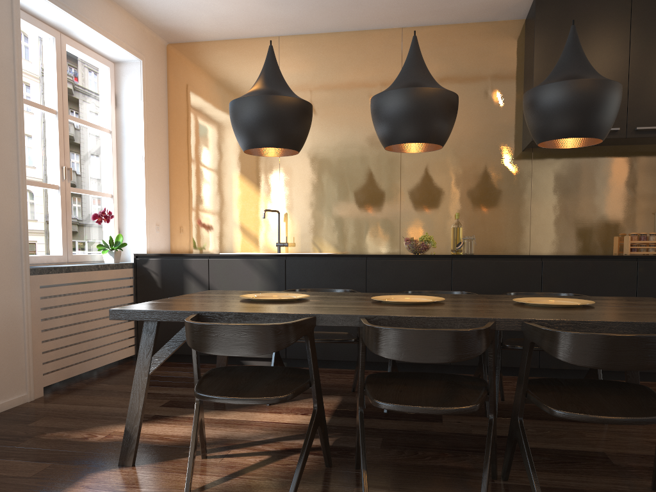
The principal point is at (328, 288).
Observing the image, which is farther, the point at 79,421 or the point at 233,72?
the point at 233,72

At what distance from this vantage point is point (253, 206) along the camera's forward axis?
16.8 ft

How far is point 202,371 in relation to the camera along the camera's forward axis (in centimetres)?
429

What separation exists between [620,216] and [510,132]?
1110mm

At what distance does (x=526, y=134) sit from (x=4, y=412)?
4096 mm

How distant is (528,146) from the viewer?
443cm

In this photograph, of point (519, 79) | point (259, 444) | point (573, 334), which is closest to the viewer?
point (573, 334)

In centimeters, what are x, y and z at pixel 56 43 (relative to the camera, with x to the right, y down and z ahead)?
(-193, -173, 402)

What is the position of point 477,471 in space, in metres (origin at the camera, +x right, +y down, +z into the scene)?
(0.63, 0.77, 2.38)

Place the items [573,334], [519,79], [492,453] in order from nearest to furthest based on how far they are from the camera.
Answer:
[573,334] → [492,453] → [519,79]

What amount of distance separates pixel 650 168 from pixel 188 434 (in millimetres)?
4025

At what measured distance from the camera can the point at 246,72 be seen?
16.5 ft

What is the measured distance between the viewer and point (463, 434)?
9.37ft

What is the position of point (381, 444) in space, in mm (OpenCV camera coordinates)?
(256, 747, 2707)

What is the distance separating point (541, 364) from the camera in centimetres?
408

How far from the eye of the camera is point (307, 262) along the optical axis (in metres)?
4.34

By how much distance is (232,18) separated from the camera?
459 cm

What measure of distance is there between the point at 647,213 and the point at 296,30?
3262 mm

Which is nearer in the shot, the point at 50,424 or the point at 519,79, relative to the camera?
the point at 50,424

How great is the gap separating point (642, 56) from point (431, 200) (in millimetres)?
1810

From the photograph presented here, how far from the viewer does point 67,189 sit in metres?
4.16

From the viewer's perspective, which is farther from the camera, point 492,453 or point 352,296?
point 352,296

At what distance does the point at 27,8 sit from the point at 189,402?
109 inches
